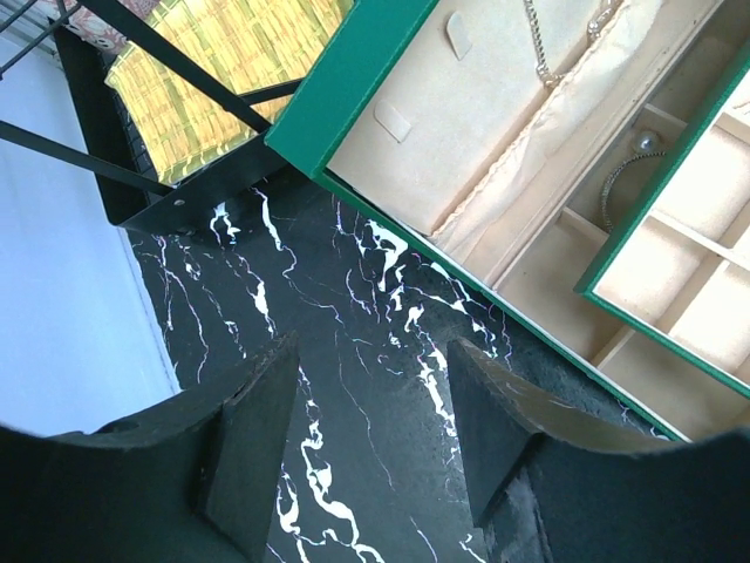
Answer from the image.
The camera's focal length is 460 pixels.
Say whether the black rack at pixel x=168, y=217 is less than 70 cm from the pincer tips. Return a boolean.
True

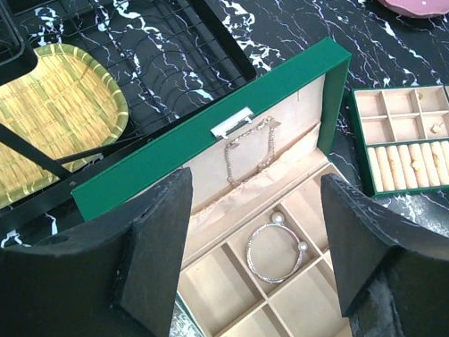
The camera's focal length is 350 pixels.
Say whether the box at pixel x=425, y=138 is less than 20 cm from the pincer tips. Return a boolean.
False

